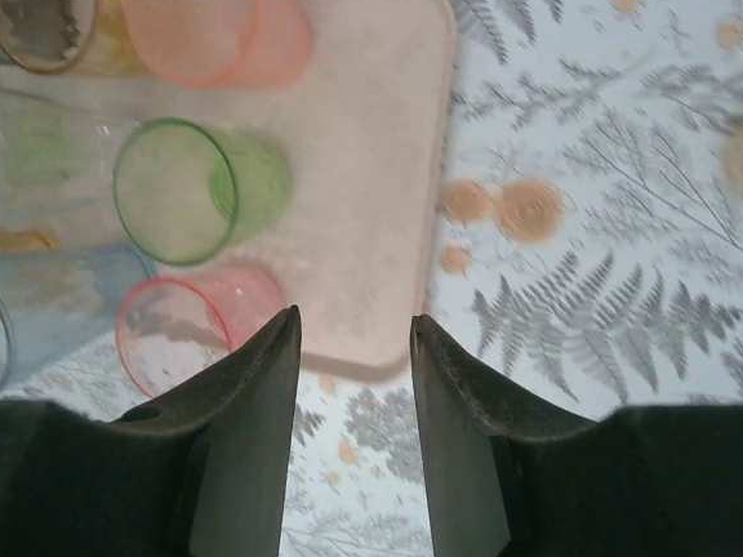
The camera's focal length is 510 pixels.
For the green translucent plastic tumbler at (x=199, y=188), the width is 10 cm.
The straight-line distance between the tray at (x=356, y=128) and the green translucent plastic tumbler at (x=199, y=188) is 11 cm.
